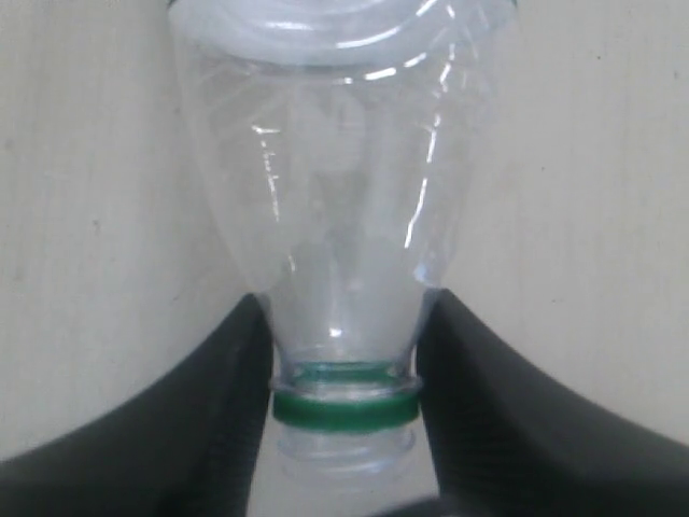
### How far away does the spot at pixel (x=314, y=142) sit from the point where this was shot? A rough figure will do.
146 millimeters

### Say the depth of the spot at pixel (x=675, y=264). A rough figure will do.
153 millimeters

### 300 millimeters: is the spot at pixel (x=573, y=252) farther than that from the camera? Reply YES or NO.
NO

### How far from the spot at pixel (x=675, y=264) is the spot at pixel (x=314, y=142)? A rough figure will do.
108 millimeters

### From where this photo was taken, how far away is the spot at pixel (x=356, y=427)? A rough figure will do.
102 millimeters

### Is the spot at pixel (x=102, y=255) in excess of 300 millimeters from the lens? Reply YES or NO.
NO

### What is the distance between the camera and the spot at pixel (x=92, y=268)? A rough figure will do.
144 millimeters

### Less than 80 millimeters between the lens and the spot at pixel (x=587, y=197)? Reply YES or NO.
NO

